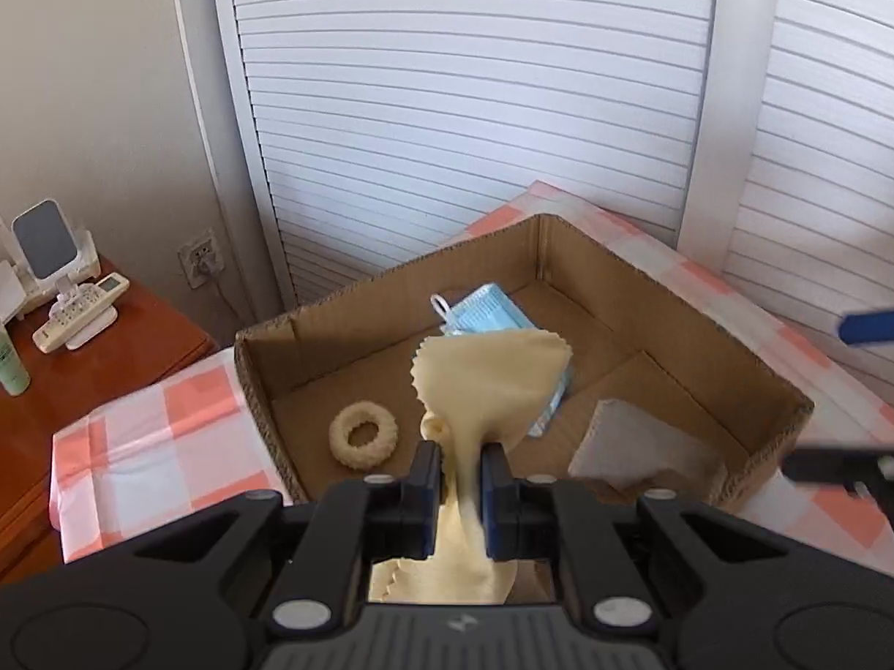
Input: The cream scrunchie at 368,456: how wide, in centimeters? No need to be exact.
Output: 4 centimeters.
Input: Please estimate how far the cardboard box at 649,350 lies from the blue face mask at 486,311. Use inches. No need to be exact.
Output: 5 inches.
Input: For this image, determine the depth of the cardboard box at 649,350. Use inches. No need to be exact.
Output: 14 inches.
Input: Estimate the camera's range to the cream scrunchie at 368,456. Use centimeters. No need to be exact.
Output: 30 centimeters.
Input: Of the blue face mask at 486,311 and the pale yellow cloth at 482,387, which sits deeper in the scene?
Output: The blue face mask.
